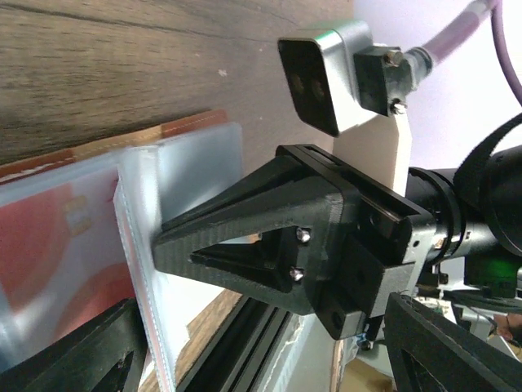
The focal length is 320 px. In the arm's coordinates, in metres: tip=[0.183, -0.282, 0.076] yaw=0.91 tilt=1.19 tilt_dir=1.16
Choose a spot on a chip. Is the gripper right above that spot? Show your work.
Chip: pixel (57, 246)
Going straight down, the gripper lands at: (120, 282)
Gap right in the picture ≈ -0.020 m
Gap up in the picture ≈ 0.021 m
Picture right, in the arm's axes = (cos(yaw), sin(yaw)) = (cos(0.91), sin(0.91)) = (0.614, 0.790)
Picture up, in the arm's axes = (-sin(yaw), cos(yaw)) = (-0.790, 0.614)
Move = gap right × picture right + gap up × picture up = -0.020 × (0.614, 0.790) + 0.021 × (-0.790, 0.614) = (-0.029, -0.003) m
Target = tip + move = (0.183, -0.282) + (-0.029, -0.003) = (0.154, -0.285) m
Length of the move = √((-0.029)² + (-0.003)²) = 0.029 m
Lined up (within 0.02 m)? 0.029 ≥ 0.02, so no
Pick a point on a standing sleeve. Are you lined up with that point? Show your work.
Standing sleeve: pixel (196, 163)
Going straight down, the gripper lands at: (120, 282)
Gap right in the picture ≈ 0.056 m
Gap up in the picture ≈ 0.039 m
Picture right, in the arm's axes = (cos(yaw), sin(yaw)) = (cos(0.91), sin(0.91)) = (0.614, 0.790)
Picture up, in the arm's axes = (-sin(yaw), cos(yaw)) = (-0.790, 0.614)
Move = gap right × picture right + gap up × picture up = 0.056 × (0.614, 0.790) + 0.039 × (-0.790, 0.614) = (0.004, 0.068) m
Target = tip + move = (0.183, -0.282) + (0.004, 0.068) = (0.187, -0.214) m
Length of the move = √(0.004² + 0.068²) = 0.068 m
Lined up (within 0.02 m)? 0.068 ≥ 0.02, so no
